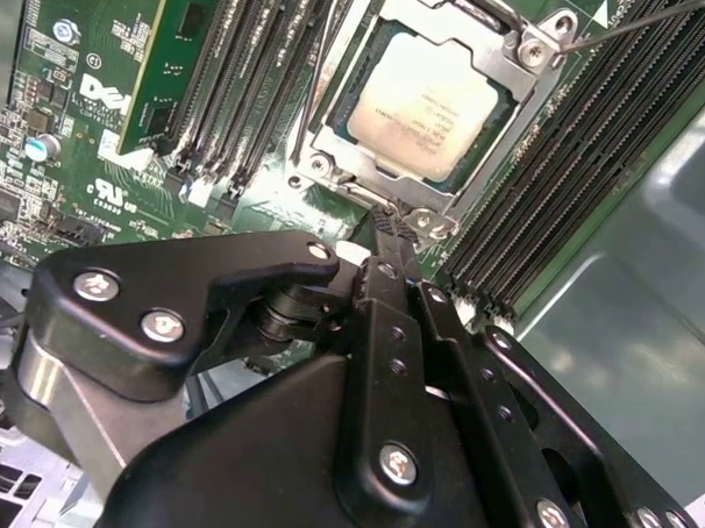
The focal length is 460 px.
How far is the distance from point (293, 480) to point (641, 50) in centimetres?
17.6

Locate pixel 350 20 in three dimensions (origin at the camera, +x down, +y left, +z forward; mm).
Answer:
(-81, 1, 154)

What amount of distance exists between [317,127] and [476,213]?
0.071 metres

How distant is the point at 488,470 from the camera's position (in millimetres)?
73

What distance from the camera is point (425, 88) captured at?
0.158 m

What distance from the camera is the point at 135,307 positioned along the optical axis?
0.069m

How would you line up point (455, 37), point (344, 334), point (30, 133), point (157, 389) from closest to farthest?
point (157, 389) → point (344, 334) → point (455, 37) → point (30, 133)

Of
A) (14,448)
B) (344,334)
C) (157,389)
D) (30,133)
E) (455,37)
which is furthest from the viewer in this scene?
(14,448)

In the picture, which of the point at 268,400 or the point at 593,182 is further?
the point at 593,182

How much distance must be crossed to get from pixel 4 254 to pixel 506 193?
21.6cm

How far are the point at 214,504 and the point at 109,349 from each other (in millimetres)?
26

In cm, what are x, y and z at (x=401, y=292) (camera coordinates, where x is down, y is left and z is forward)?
(0.7, -1.3, 11.8)

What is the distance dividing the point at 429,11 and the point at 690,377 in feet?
0.446

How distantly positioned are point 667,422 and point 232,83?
17.5 centimetres

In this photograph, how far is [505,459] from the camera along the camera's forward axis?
7.2 centimetres

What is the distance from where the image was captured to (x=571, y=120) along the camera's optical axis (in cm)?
16.8

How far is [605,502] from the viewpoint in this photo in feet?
0.275

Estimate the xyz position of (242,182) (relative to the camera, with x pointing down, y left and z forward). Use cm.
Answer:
(-3.2, 4.3, 18.0)

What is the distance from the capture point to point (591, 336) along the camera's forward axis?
0.564ft

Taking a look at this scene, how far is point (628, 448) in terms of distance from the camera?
0.138 metres

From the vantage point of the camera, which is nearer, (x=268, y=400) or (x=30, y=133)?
(x=268, y=400)

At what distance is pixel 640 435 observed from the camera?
0.448ft

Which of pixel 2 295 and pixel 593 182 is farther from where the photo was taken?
pixel 2 295
